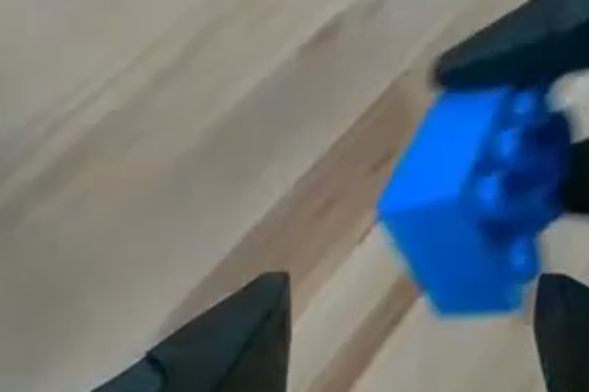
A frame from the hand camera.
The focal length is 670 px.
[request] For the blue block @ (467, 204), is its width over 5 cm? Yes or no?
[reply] no
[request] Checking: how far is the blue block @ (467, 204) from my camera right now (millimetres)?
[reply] Around 145 mm.
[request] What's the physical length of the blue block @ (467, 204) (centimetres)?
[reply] I'd say 5.9 cm.
